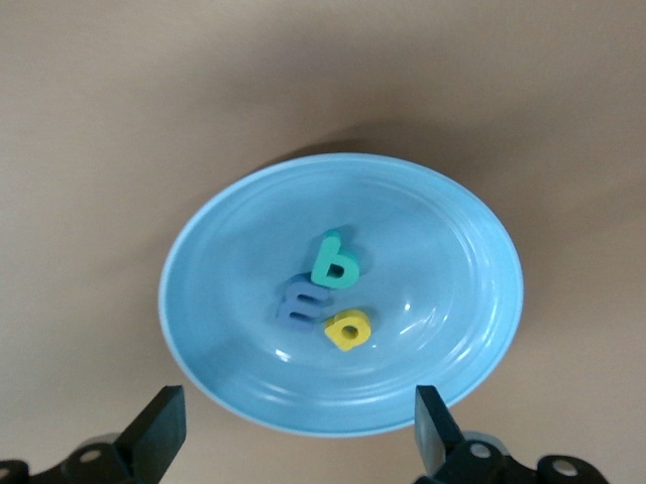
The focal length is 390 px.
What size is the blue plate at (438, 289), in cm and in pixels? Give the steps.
Physical span ≈ 18.9 cm
Edges: (159, 294), (522, 294)
Span in pixels = 522 - 159 = 363 px
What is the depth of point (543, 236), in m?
0.220
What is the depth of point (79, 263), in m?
0.222
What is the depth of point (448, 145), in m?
0.192
